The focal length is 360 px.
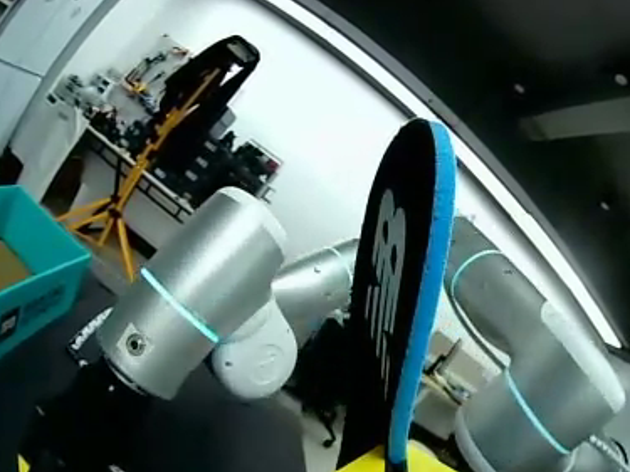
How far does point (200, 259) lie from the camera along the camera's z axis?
0.283 m

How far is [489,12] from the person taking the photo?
219.8cm

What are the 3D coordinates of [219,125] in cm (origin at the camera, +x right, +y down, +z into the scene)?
(-78.9, -89.8, 269.3)

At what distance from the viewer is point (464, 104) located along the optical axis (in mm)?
2821

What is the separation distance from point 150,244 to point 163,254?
10.219 feet

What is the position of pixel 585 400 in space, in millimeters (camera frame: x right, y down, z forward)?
(252, 148, 236)

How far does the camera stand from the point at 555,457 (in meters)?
0.241

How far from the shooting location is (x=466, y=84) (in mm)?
2802

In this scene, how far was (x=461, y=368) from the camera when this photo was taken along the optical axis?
3.369 m

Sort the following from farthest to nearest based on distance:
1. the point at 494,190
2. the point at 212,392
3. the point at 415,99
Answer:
the point at 494,190 → the point at 415,99 → the point at 212,392

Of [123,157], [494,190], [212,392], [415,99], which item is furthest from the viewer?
[494,190]

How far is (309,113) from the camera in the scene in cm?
305.1

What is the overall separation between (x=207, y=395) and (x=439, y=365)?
2.935 metres

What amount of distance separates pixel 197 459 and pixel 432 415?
3.568 m

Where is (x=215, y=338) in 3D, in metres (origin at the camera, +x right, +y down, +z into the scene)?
(-0.087, 0.082, 0.286)

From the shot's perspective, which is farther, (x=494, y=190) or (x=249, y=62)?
(x=494, y=190)

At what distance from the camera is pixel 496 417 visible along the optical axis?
11.02 inches

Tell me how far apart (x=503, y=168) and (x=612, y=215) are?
1355 millimetres

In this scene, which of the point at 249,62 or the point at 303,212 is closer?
the point at 249,62

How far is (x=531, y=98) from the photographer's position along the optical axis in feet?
8.432

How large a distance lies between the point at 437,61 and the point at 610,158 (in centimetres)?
175.2

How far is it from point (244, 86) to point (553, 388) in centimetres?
323.2

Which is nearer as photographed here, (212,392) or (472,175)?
(212,392)
